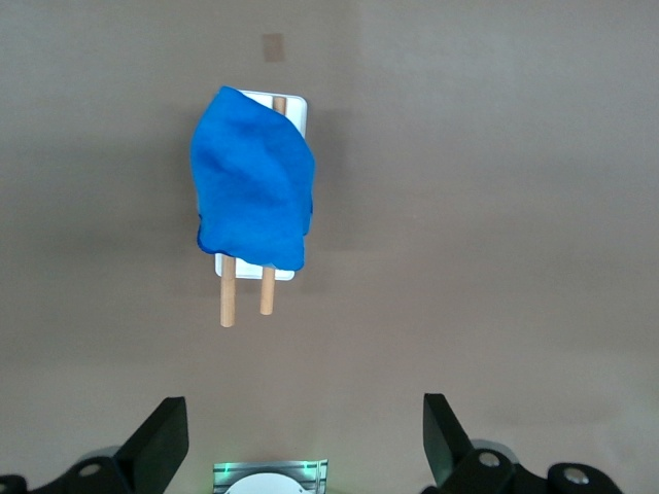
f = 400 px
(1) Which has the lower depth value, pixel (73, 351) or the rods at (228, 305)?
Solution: The rods at (228, 305).
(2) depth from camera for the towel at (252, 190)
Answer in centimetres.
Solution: Approx. 36.1 centimetres.
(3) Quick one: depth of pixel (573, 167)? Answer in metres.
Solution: Approx. 0.548 metres.
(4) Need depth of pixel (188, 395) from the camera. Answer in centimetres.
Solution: Approx. 61.6 centimetres.
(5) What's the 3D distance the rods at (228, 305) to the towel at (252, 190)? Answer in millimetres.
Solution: Approx. 133 millimetres.
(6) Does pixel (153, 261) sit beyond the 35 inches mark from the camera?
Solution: No.
